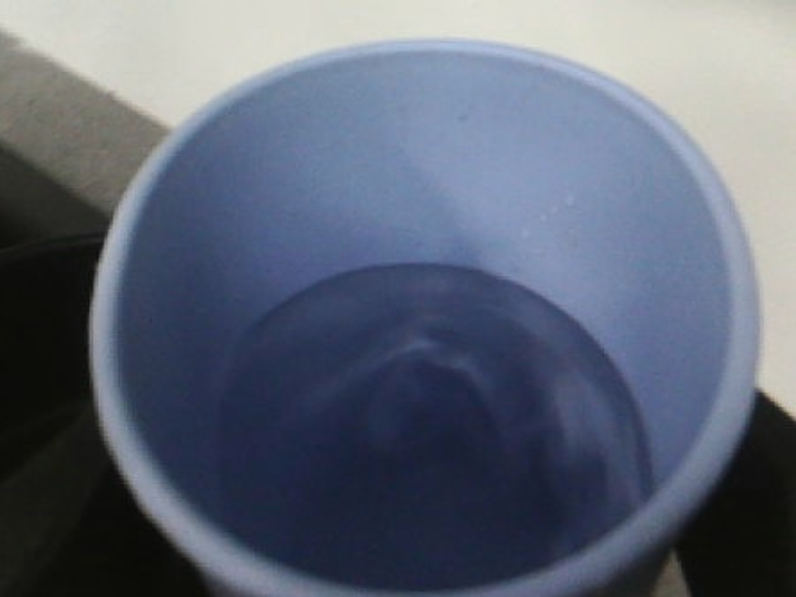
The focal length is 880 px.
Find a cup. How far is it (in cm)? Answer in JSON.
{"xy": [425, 183], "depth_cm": 13.8}
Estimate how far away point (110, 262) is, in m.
0.097
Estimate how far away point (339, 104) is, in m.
0.129
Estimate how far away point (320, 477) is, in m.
0.133
